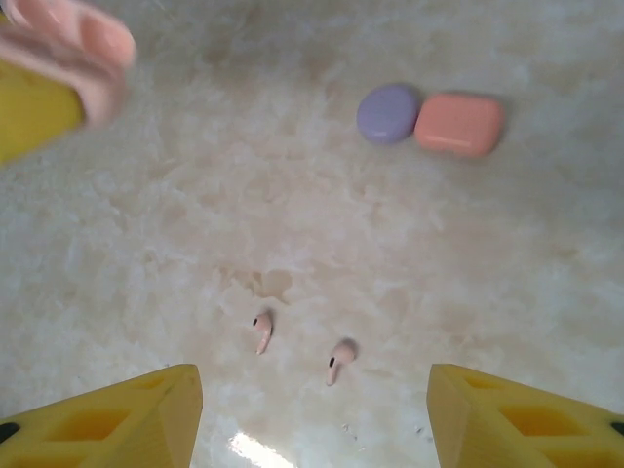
the round purple case at x=389, y=114 - width - 4.8 centimetres.
depth reading for the coral rounded-square case at x=458, y=123 - 27.8 centimetres.
measured depth of the round purple case at x=389, y=114 - 30.3 centimetres.
